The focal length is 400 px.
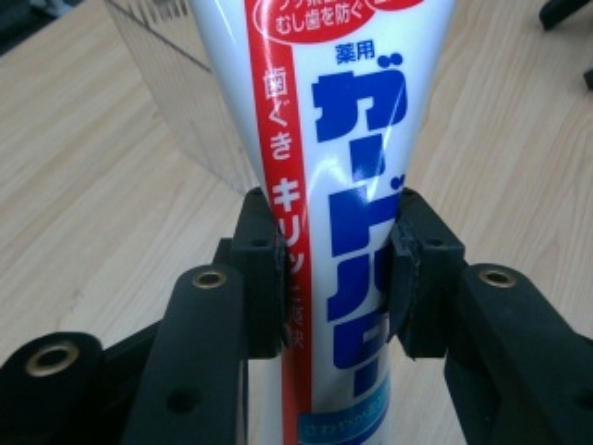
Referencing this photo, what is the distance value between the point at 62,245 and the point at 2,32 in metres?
1.693

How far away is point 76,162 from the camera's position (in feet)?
0.987

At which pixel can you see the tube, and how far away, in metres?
(343,139), 0.081 metres

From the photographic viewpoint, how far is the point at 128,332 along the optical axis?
0.228 meters

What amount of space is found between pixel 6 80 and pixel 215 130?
0.260 metres

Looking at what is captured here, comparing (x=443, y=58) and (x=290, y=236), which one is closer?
(x=290, y=236)

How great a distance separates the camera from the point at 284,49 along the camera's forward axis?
0.246ft

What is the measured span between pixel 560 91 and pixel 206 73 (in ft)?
0.932

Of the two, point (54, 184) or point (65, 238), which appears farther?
point (54, 184)

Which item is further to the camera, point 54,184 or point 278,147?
point 54,184

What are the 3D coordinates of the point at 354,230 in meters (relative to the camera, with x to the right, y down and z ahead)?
(0.013, 0.002, 0.087)

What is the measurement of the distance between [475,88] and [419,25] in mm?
282

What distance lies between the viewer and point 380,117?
8.1cm

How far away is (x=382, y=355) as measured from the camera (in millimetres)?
102

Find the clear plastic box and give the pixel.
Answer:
(176, 84)

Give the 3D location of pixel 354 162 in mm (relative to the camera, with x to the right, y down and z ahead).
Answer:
(12, -12, 83)

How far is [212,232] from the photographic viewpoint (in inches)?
10.31

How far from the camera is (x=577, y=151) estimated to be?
28.1 centimetres

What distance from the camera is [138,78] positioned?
0.349 meters
